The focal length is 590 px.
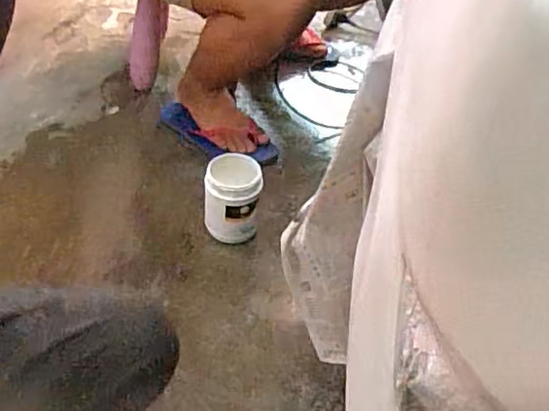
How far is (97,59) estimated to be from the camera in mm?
1582

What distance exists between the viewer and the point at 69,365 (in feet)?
1.719

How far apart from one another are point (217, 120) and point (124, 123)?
21.7 centimetres

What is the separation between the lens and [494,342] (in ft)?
1.021

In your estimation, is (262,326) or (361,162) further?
(262,326)

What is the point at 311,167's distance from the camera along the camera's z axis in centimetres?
122.3

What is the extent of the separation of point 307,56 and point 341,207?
98.9 cm

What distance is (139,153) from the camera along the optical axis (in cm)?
130.7

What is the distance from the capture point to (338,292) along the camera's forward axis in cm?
76.1

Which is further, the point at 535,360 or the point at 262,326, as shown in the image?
the point at 262,326

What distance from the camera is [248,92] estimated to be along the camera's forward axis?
1449 mm

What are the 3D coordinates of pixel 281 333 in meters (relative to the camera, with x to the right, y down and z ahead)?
(0.011, 0.205, 0.952)

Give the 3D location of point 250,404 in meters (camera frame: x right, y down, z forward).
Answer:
(-0.034, 0.283, 0.844)

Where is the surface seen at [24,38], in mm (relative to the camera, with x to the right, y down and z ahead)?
(-718, -480, 1651)

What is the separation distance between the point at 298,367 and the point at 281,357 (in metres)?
0.031

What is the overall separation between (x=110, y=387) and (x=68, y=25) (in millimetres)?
1432

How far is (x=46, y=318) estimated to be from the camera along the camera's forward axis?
52.3 cm

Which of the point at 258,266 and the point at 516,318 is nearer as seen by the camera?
the point at 516,318

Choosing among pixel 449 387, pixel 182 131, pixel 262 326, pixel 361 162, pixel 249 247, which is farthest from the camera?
pixel 182 131

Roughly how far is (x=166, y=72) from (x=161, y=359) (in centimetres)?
110.7

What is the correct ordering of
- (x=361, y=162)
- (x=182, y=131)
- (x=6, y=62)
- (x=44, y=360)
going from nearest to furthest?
(x=44, y=360) < (x=361, y=162) < (x=182, y=131) < (x=6, y=62)

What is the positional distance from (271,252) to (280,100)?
50.2 centimetres

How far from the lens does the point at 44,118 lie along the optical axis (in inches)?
52.29
